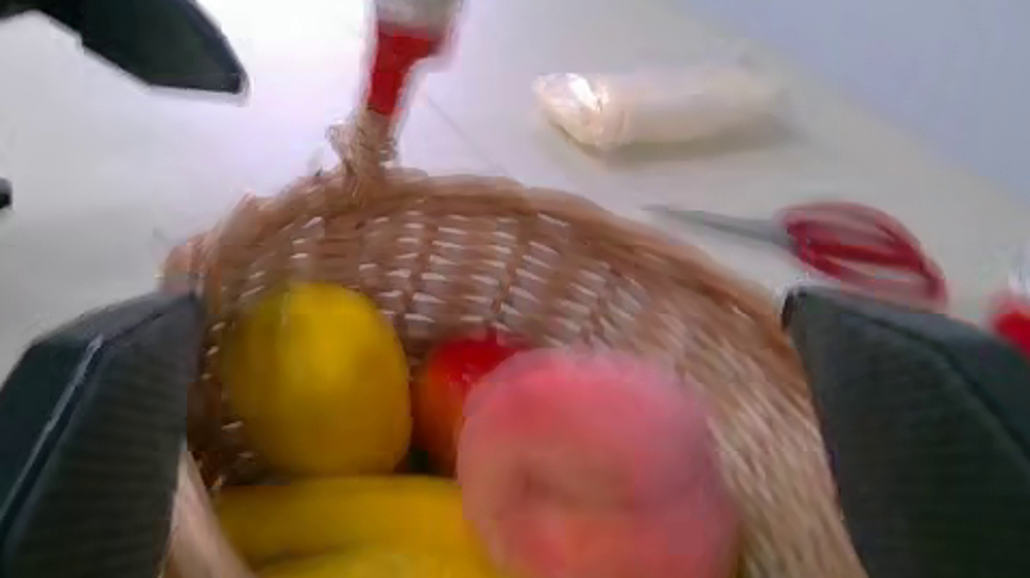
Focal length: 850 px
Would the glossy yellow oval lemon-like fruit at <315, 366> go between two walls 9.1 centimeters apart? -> yes
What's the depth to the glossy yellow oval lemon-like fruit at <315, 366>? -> Somewhere near 228 millimeters.
